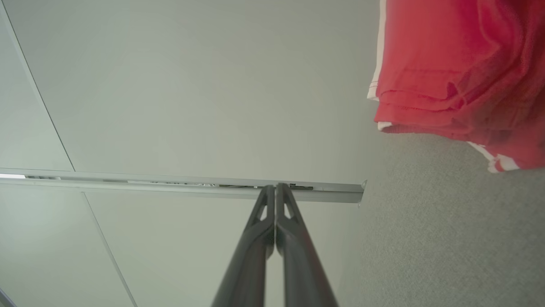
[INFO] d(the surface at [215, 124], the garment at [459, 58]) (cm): 61.5
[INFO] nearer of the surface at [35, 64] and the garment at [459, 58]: garment at [459, 58]
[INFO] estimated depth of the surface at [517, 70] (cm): 12.1
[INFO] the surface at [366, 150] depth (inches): 27.6
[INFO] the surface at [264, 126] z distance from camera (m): 0.683
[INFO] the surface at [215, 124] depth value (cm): 68.6
